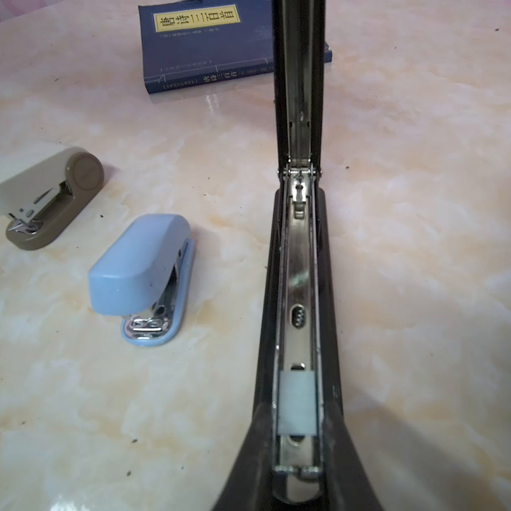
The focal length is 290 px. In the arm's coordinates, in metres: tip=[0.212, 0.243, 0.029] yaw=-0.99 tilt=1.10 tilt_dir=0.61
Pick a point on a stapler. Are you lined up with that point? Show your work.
Stapler: pixel (39, 185)
Going straight down, the gripper lands at: (290, 419)
Offset right in the image ≈ -0.145 m
Offset up in the image ≈ 0.114 m
Image right, in the arm's axes = (cos(yaw), sin(yaw)) = (cos(-0.99), sin(-0.99)) = (0.549, -0.836)
Image up, in the arm's axes = (-sin(yaw), cos(yaw)) = (0.836, 0.549)
Move = offset right × image right + offset up × image up = -0.145 × (0.549, -0.836) + 0.114 × (0.836, 0.549) = (0.016, 0.184) m
New position = tip + move = (0.212, 0.243) + (0.016, 0.184) = (0.228, 0.427) m
Distance to move = √(0.016² + 0.184²) = 0.185 m
Lined up (within 0.02 m)? 0.185 ≥ 0.02, so no
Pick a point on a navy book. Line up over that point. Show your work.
Navy book: pixel (207, 41)
Going straight down, the gripper lands at: (290, 419)
Offset right in the image ≈ -0.088 m
Offset up in the image ≈ 0.333 m
Image right, in the arm's axes = (cos(yaw), sin(yaw)) = (cos(-0.99), sin(-0.99)) = (0.549, -0.836)
Image up, in the arm's axes = (-sin(yaw), cos(yaw)) = (0.836, 0.549)
Move = offset right × image right + offset up × image up = -0.088 × (0.549, -0.836) + 0.333 × (0.836, 0.549) = (0.230, 0.256) m
New position = tip + move = (0.212, 0.243) + (0.230, 0.256) = (0.442, 0.499) m
Distance to move = √(0.230² + 0.256²) = 0.344 m
Lined up before moving (within 0.02 m)? 0.344 ≥ 0.02, so no
